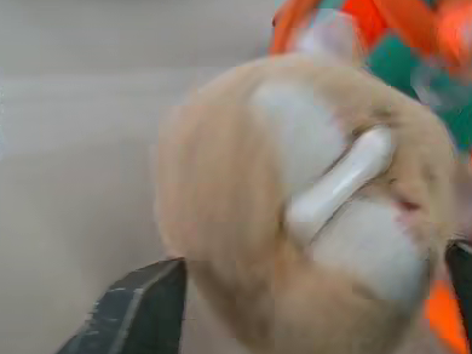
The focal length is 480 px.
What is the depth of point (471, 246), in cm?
10.0
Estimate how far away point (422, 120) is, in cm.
11.0
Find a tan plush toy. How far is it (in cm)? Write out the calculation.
Location: (316, 193)
Edge pixels: (200, 91), (419, 310)
Size in the image = √((419 - 200)² + (310 - 91)²) = 310 px
Physical size ≈ 6.5 cm
Distance from the camera = focal length · physical size / size in the image = 480 · 6.5 / 310 = 10.1 cm
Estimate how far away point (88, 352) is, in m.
0.065
